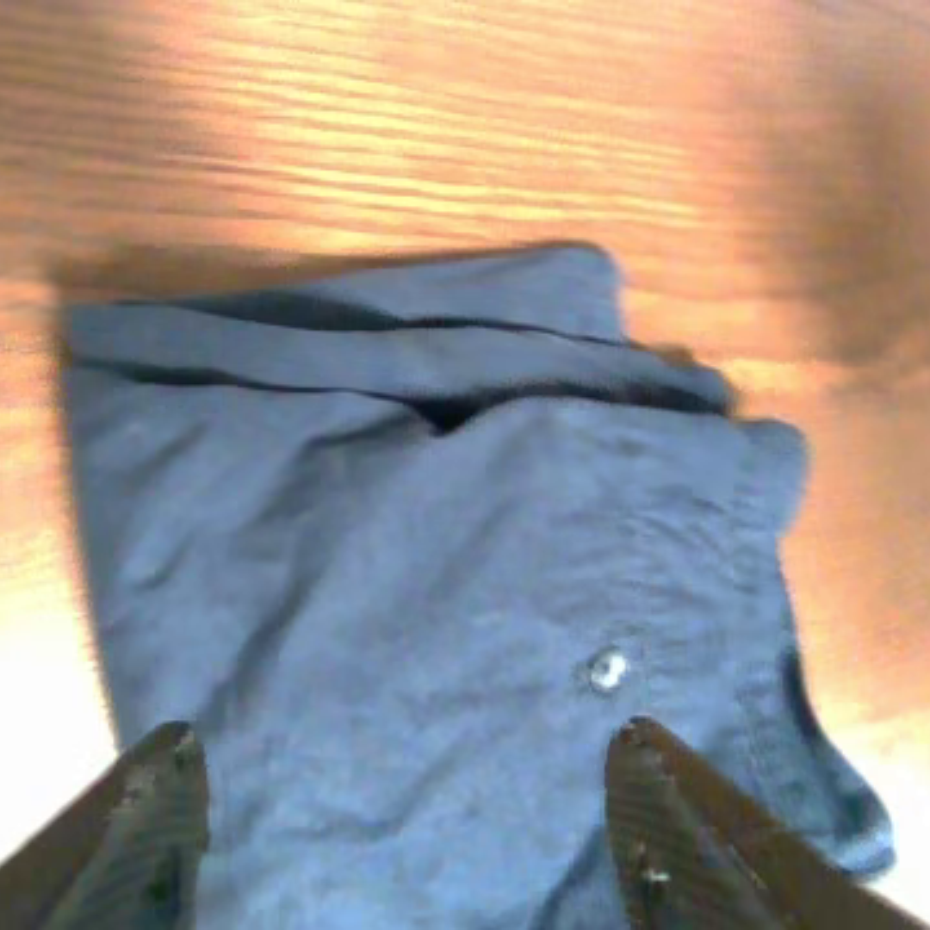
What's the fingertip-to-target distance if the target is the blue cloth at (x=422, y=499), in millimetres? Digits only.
162
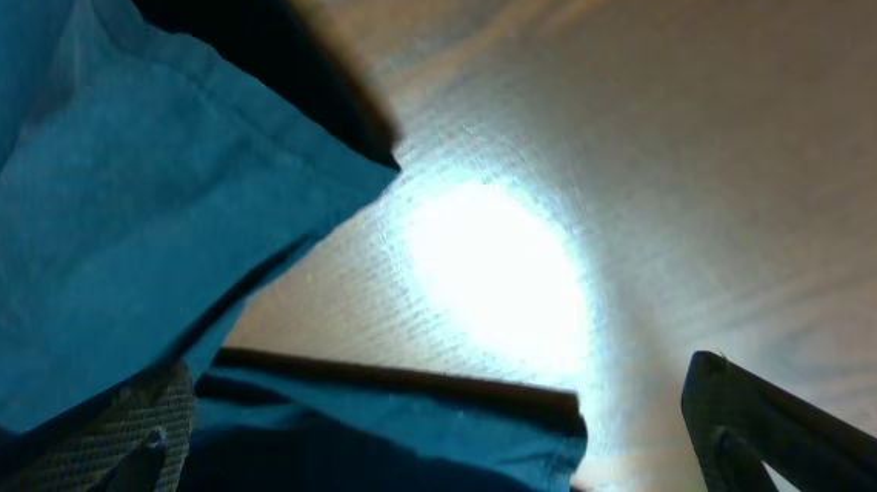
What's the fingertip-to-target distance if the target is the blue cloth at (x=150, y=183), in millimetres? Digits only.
160
